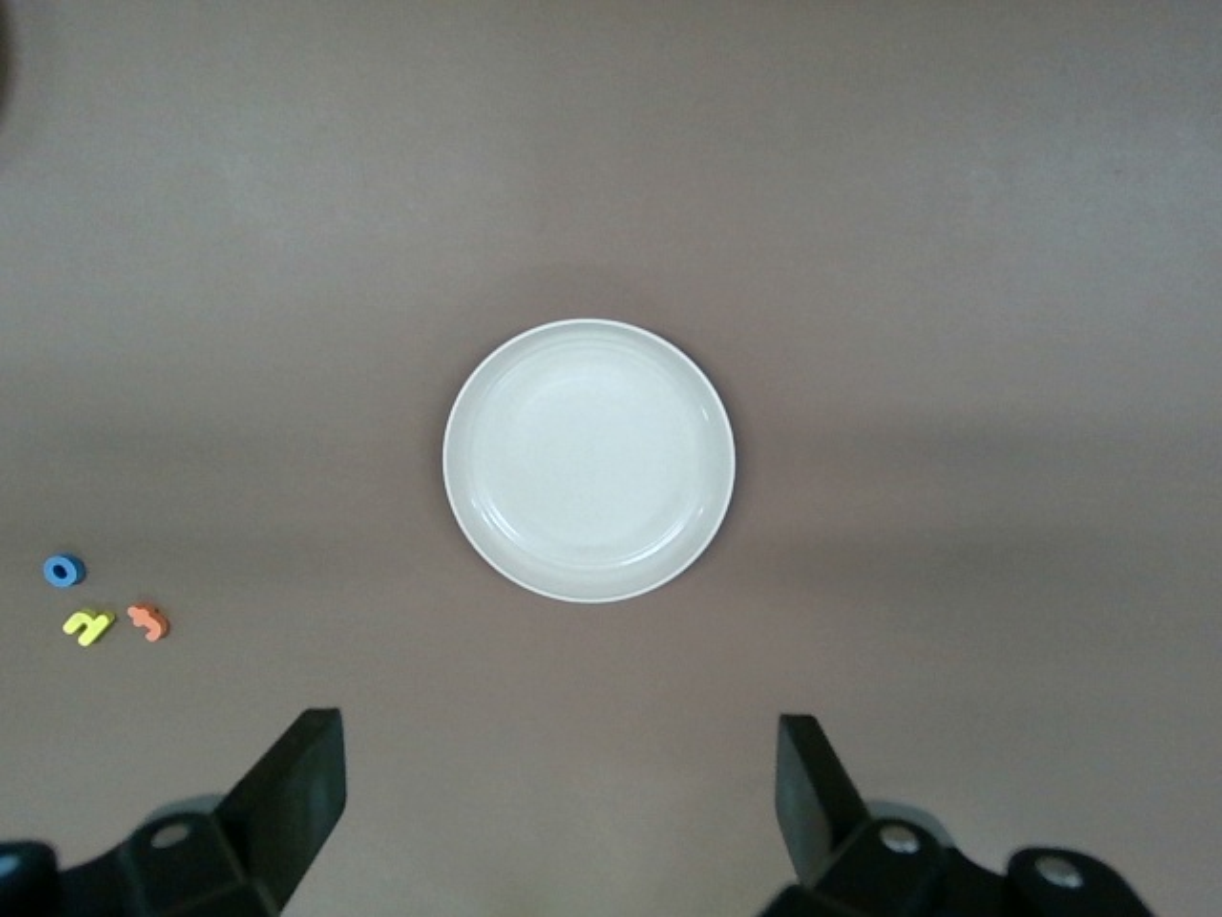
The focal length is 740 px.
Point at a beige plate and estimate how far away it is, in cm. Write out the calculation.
Position in the image: (589, 459)
Opposite edges: (442, 461), (736, 461)
Apparent size = 736 - 442 = 294 px
Real size ≈ 20.0 cm
Distance from the camera = focal length × real size / apparent size = 740 × 20.0 / 294 = 50.3 cm
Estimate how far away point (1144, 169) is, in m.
0.467
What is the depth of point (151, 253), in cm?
50.5
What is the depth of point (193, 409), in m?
0.530
